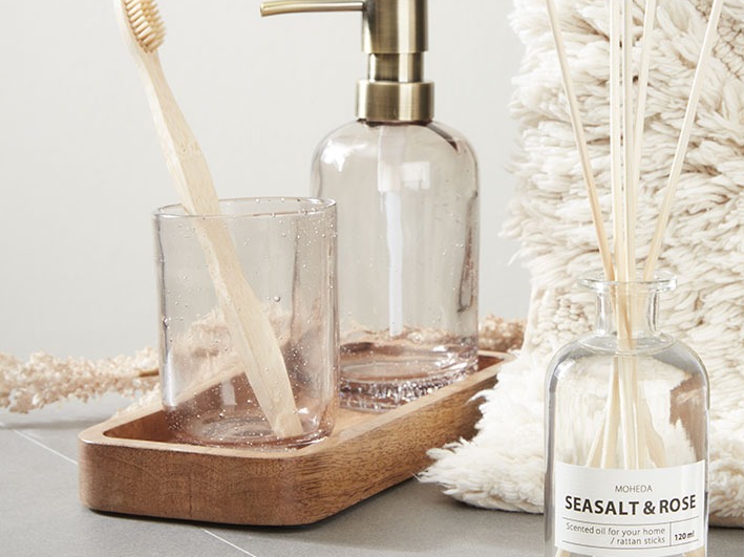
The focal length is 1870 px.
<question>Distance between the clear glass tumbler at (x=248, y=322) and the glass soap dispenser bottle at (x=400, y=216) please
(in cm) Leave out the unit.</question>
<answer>12.7</answer>
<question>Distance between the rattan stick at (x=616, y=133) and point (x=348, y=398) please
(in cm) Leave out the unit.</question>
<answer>24.0</answer>
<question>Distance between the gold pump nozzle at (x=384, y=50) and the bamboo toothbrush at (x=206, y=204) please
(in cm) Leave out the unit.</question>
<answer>11.9</answer>
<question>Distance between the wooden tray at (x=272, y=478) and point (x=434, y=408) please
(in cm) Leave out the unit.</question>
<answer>10.5</answer>
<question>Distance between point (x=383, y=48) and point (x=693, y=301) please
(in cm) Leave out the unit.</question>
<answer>17.0</answer>
